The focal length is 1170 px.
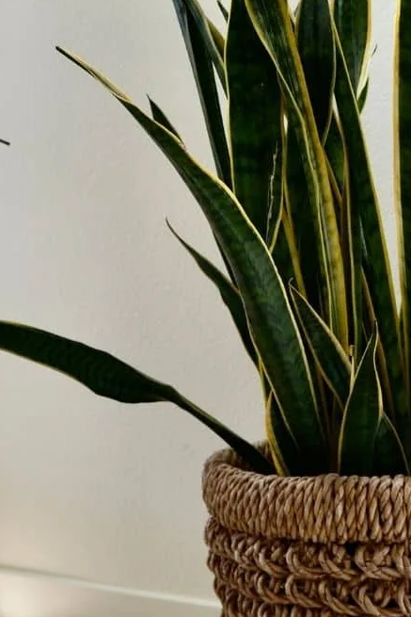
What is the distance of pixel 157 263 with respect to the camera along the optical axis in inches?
66.4

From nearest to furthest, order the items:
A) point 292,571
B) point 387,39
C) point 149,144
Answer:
1. point 292,571
2. point 387,39
3. point 149,144

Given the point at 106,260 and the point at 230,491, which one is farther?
the point at 106,260

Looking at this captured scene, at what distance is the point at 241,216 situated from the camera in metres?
1.00

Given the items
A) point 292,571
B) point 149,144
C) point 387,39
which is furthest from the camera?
point 149,144

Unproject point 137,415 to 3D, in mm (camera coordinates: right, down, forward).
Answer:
(-98, 154, 1725)

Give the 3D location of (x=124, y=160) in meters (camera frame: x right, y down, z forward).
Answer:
(-0.12, -0.22, 1.72)

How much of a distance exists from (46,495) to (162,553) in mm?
240

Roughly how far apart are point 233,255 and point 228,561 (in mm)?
317

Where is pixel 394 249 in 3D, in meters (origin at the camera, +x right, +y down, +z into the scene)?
(0.25, -0.08, 1.55)

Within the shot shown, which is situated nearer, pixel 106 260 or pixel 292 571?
pixel 292 571

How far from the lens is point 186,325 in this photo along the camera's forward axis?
1.66 m

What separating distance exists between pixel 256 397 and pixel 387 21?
1.74 ft

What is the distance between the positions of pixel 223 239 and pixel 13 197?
915mm

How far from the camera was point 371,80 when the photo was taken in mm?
1458

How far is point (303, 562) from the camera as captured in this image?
1.07m

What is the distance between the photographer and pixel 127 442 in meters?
1.74

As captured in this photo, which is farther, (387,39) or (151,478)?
(151,478)

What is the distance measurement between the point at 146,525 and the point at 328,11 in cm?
88

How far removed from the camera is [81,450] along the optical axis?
180 centimetres

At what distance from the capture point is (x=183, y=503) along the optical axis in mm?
1680

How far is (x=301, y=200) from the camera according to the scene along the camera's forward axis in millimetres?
1149

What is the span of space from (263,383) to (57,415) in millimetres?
714
